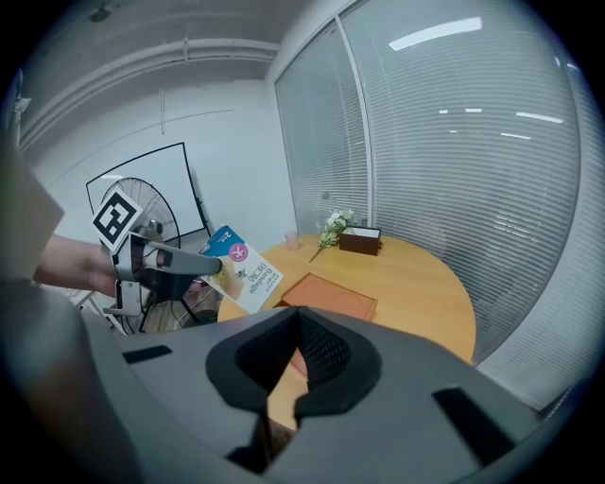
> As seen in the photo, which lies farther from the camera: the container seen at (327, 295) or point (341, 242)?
point (341, 242)
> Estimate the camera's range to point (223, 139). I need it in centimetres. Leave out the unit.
137.7
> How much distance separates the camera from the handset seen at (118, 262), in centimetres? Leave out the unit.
no handset visible
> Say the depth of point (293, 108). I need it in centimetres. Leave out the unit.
115.5
